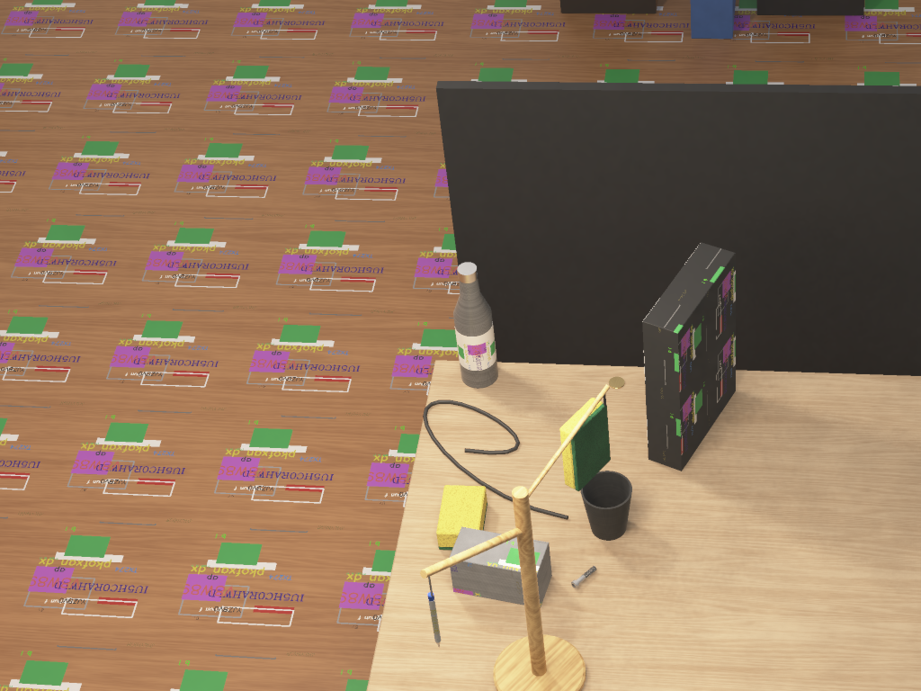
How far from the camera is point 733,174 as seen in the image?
134.16 inches

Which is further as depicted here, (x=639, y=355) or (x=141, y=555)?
(x=141, y=555)

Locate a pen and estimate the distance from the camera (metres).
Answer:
[434, 618], 2.610 metres

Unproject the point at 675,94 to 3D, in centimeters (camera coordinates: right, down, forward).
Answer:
(34.2, -39.8, 331.0)

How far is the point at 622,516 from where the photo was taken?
3.036m

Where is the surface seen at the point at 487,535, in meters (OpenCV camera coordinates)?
(0.040, 0.274, 3.002)

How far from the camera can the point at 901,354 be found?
363.6 cm

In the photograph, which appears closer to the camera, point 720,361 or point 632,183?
point 720,361

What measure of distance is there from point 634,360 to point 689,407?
64.4cm

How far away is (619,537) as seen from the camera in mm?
3075

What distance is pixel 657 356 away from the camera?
9.884 ft

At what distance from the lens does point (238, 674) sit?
3849mm

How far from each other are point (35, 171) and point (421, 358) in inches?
46.80

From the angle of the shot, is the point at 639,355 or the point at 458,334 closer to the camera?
the point at 458,334

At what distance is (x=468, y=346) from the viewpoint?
3264 mm

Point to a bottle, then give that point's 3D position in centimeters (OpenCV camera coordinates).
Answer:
[474, 331], at (2.2, -2.2, 323.8)

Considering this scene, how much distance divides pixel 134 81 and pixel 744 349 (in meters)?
2.130

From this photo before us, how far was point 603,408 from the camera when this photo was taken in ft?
8.905

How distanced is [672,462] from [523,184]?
59.5cm
